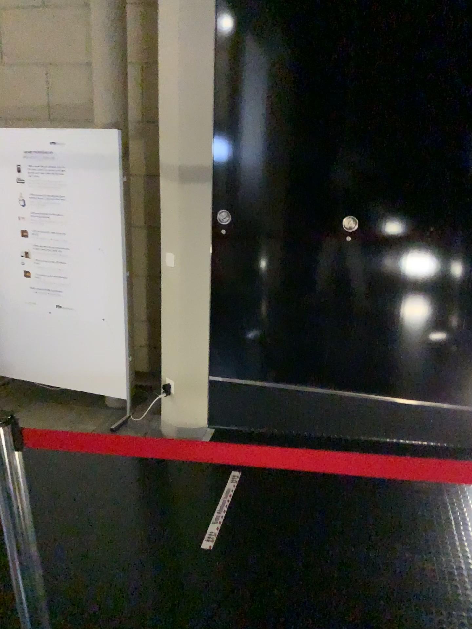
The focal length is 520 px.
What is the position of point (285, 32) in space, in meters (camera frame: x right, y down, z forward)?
(0.25, -1.37, 2.59)

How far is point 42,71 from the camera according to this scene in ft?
13.2

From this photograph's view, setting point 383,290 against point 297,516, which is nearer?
point 297,516

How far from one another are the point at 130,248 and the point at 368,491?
7.16ft

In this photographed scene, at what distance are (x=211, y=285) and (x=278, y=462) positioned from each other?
1.99 meters

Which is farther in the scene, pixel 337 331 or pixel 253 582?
pixel 337 331

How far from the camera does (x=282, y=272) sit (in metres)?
2.91

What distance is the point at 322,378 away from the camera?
2.98m

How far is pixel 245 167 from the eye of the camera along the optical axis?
111 inches

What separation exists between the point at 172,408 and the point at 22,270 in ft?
4.90

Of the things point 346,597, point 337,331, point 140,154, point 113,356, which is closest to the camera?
point 346,597

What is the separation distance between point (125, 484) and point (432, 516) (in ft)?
4.88

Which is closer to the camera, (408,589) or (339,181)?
(408,589)

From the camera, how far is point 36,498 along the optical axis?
2.54 metres

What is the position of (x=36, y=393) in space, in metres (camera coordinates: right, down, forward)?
(-1.54, 0.66, 4.04)

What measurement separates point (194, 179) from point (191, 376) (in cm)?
119

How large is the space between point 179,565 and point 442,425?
5.28ft

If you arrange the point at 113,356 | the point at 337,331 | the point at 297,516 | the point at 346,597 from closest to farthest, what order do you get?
the point at 346,597 < the point at 297,516 < the point at 337,331 < the point at 113,356

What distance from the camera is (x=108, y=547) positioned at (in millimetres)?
2227

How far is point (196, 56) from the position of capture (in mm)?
2758

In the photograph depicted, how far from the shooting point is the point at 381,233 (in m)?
2.74

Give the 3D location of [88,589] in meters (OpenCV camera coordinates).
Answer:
(-0.57, 1.09, 2.01)

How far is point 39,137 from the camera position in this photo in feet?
11.3
